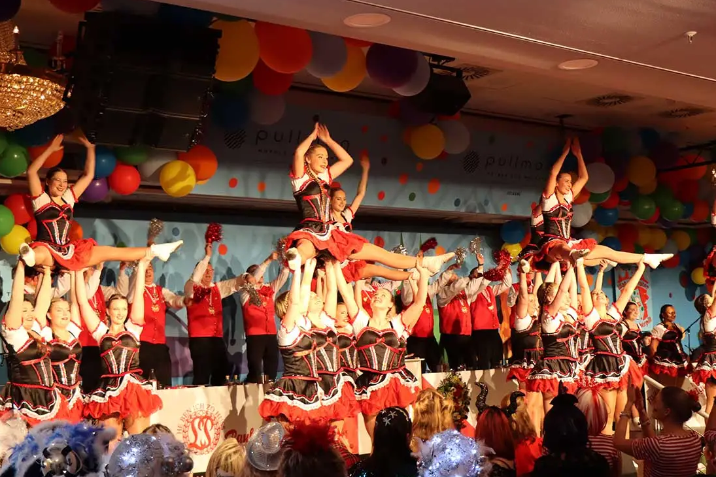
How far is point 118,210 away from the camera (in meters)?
9.63

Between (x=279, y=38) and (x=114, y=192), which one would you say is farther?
(x=114, y=192)

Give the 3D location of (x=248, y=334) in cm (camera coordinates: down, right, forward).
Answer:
(94, -108, 908)

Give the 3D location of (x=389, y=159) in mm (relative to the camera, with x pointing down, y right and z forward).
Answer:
(-806, 320, 9463)

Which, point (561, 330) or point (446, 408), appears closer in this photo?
point (446, 408)

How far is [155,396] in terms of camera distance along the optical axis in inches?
264

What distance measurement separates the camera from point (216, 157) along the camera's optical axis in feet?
27.5

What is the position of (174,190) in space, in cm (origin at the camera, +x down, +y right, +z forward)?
(-39, -150, 755)

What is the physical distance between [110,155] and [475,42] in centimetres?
330

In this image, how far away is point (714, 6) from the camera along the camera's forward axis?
4.65 meters

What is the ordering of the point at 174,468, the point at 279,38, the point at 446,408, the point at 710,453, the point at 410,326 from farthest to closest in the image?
the point at 410,326, the point at 279,38, the point at 446,408, the point at 710,453, the point at 174,468

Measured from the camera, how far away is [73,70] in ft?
19.9

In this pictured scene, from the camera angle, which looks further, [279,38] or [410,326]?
[410,326]

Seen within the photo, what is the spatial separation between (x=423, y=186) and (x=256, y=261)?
213 centimetres

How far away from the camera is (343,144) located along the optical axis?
9.05 meters

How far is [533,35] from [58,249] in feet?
11.5

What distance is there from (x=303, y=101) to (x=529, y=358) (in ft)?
10.6

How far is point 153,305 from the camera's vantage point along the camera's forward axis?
8491mm

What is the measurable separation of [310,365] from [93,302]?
1977mm

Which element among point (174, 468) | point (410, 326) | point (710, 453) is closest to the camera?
point (174, 468)

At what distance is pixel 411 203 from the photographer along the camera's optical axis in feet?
32.4

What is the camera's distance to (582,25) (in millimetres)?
4903

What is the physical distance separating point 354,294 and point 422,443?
4646 mm
